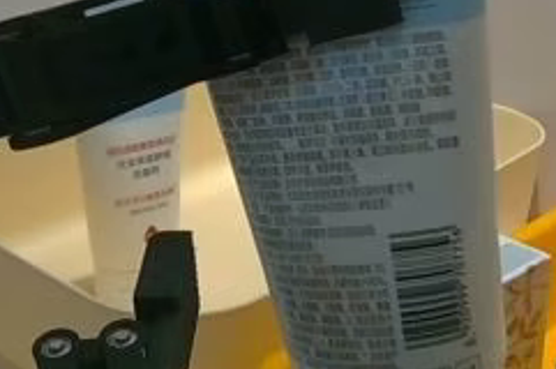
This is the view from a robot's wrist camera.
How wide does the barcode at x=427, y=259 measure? Best guess: 1.4 centimeters.
